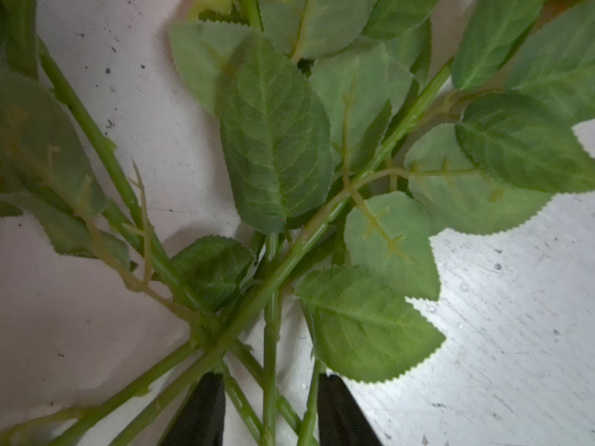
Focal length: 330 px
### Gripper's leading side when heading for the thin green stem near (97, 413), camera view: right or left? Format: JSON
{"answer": "left"}

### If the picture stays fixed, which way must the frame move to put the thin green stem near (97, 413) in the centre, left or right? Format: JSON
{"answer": "left"}

